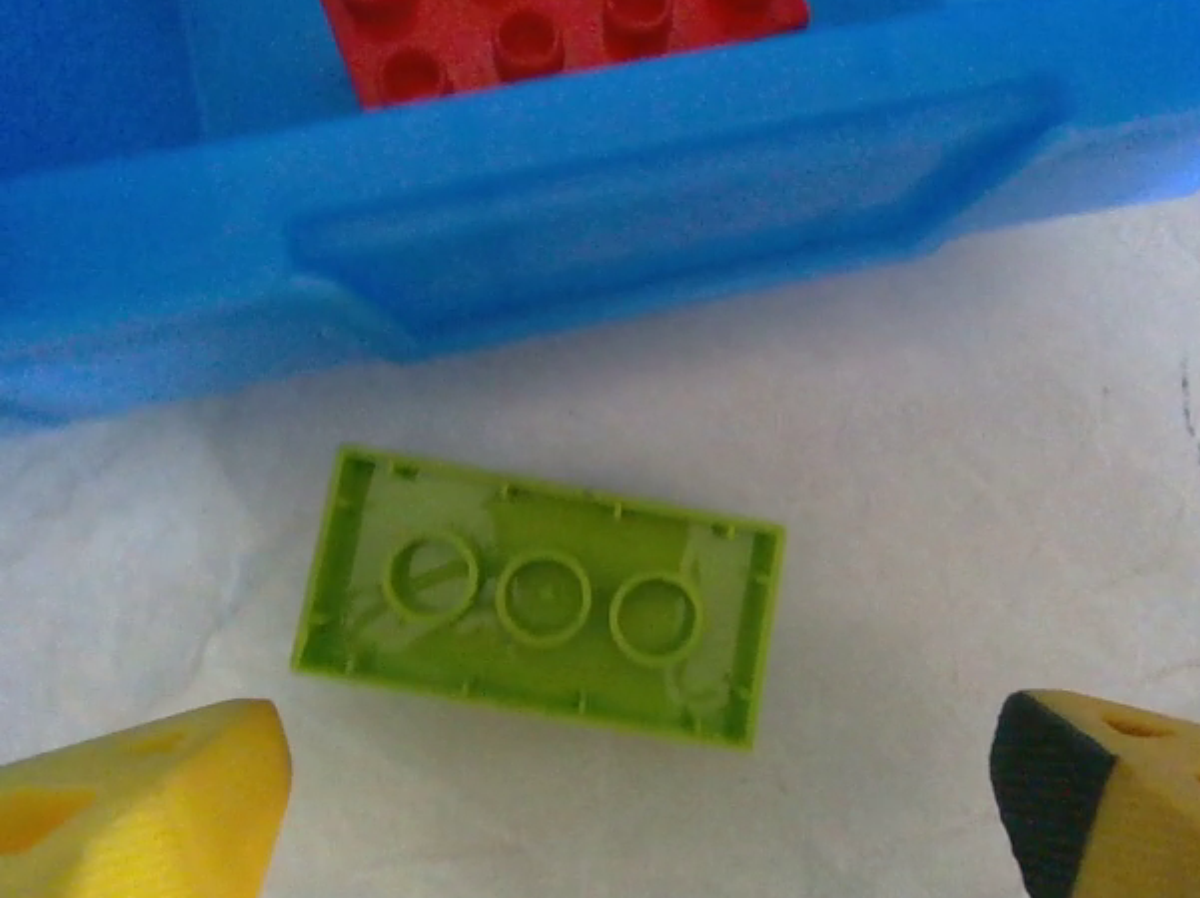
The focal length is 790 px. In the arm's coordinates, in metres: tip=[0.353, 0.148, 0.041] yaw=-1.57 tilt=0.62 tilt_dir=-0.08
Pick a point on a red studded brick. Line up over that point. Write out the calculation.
Red studded brick: at (582, 10)
Going straight down, the gripper lands at: (634, 712)
Gap right in the picture ≈ -0.007 m
Gap up in the picture ≈ 0.098 m
Picture right, in the arm's axes = (cos(yaw), sin(yaw)) = (cos(-1.57), sin(-1.57)) = (0.001, -1.000)
Picture up, in the arm's axes = (-sin(yaw), cos(yaw)) = (1.000, 0.001)
Move = gap right × picture right + gap up × picture up = -0.007 × (0.001, -1.000) + 0.098 × (1.000, 0.001) = (0.098, 0.007) m
Goal = tip + move = (0.353, 0.148) + (0.098, 0.007) = (0.451, 0.155) m
Length of the move = √(0.098² + 0.007²) = 0.098 m
Lined up before the move (within 0.02 m)? 0.098 ≥ 0.02, so no
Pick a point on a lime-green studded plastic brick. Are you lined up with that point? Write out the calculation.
Lime-green studded plastic brick: at (542, 597)
Going straight down, the gripper lands at: (634, 712)
Gap right in the picture ≈ -0.013 m
Gap up in the picture ≈ 0.016 m
Picture right, in the arm's axes = (cos(yaw), sin(yaw)) = (cos(-1.57), sin(-1.57)) = (0.001, -1.000)
Picture up, in the arm's axes = (-sin(yaw), cos(yaw)) = (1.000, 0.001)
Move = gap right × picture right + gap up × picture up = -0.013 × (0.001, -1.000) + 0.016 × (1.000, 0.001) = (0.016, 0.013) m
Goal = tip + move = (0.353, 0.148) + (0.016, 0.013) = (0.369, 0.161) m
Length of the move = √(0.016² + 0.013²) = 0.021 m
Lined up (within 0.02 m)? 0.021 ≥ 0.02, so no
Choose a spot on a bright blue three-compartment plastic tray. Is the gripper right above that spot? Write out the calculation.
Bright blue three-compartment plastic tray: at (659, 202)
Going straight down, the gripper lands at: (634, 712)
Gap right in the picture ≈ 0.001 m
Gap up in the picture ≈ 0.056 m
Picture right, in the arm's axes = (cos(yaw), sin(yaw)) = (cos(-1.57), sin(-1.57)) = (0.001, -1.000)
Picture up, in the arm's axes = (-sin(yaw), cos(yaw)) = (1.000, 0.001)
Move = gap right × picture right + gap up × picture up = 0.001 × (0.001, -1.000) + 0.056 × (1.000, 0.001) = (0.056, -0.001) m
Goal = tip + move = (0.353, 0.148) + (0.056, -0.001) = (0.409, 0.147) m
Length of the move = √(0.056² + (-0.001)²) = 0.056 m
Lined up (within 0.02 m)? 0.056 ≥ 0.02, so no
